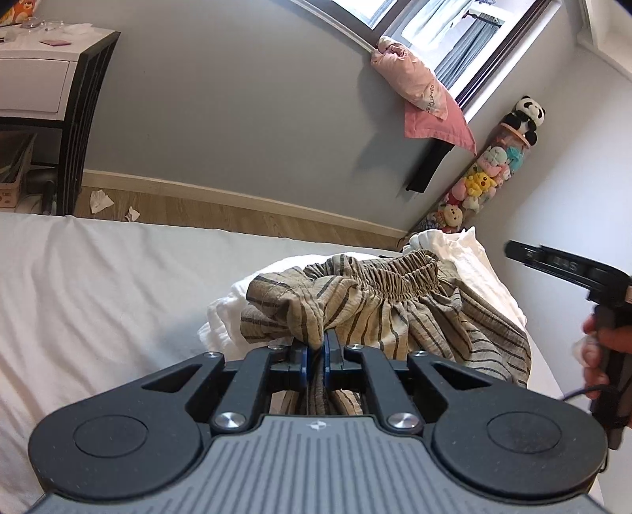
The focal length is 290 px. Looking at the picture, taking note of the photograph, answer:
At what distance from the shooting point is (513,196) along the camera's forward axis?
173.1 centimetres

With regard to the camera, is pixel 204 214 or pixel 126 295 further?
pixel 204 214

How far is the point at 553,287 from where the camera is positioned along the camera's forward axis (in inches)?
58.29

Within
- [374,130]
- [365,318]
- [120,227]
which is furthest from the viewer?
[374,130]

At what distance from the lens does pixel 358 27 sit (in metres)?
0.86

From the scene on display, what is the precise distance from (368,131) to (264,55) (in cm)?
64.5

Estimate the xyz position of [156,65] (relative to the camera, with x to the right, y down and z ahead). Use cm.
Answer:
(-52.3, -64.2, 67.1)

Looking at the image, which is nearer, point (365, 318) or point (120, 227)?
point (365, 318)

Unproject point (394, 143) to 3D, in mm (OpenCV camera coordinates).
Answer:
(398, -635, 1409)

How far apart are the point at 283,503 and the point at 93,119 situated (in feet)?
3.75

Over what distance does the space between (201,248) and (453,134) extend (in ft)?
4.38

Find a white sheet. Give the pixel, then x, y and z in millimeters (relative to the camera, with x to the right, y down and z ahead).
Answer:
(99, 285), at (-231, 22, 244)

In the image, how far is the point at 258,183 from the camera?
1.29 m

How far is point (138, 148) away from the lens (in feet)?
2.89

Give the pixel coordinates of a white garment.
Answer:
(225,316)

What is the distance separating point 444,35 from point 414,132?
57.39 inches

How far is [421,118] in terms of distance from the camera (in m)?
1.13

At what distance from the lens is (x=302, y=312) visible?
122 mm

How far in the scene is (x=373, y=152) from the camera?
140.7 cm
